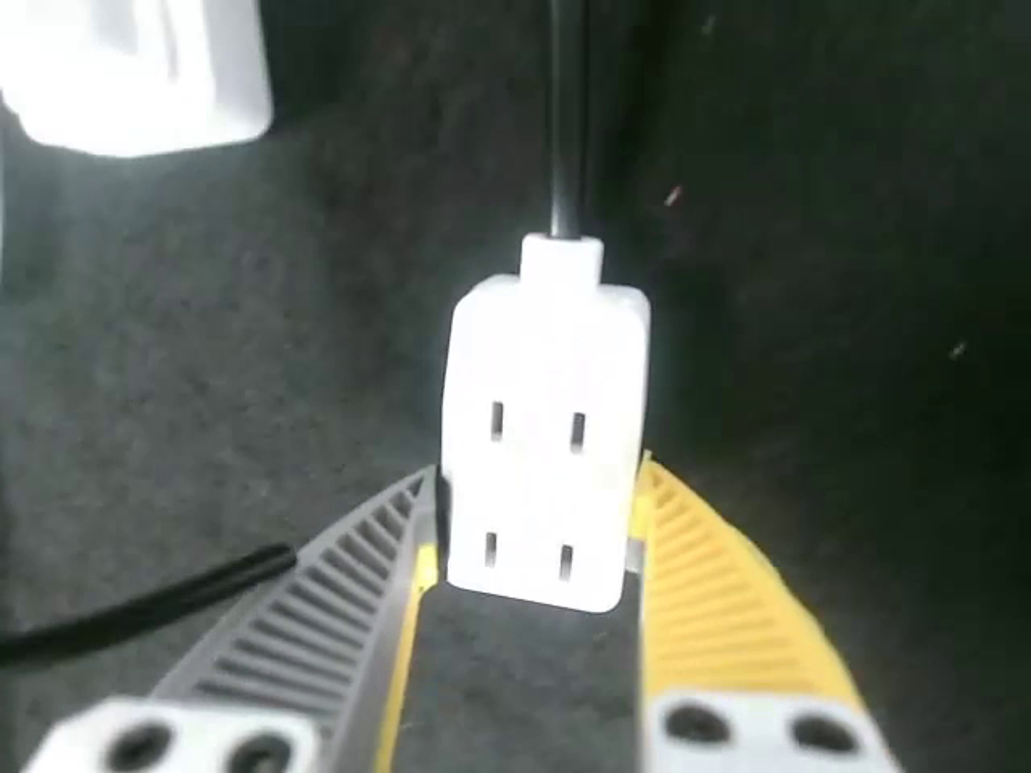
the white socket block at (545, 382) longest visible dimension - 5.5 centimetres.
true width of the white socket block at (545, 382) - 3.0 centimetres.
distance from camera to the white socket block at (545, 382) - 10.7 centimetres.
